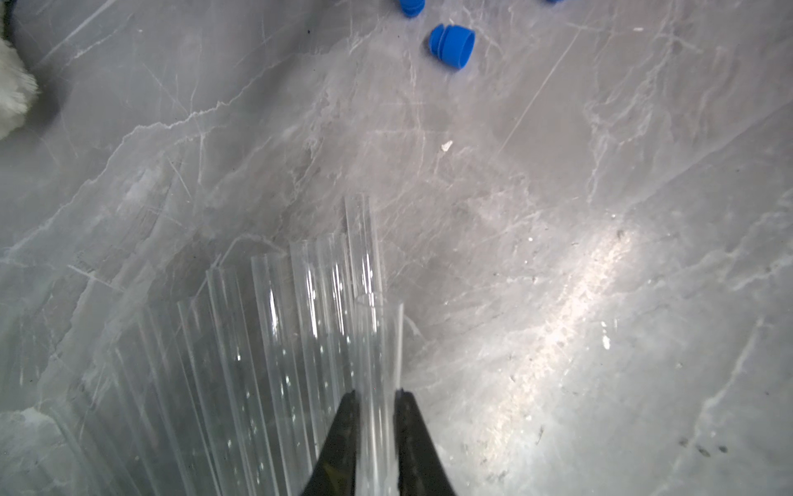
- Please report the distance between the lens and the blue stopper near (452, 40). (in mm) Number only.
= 134
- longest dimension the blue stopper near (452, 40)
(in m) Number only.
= 0.022
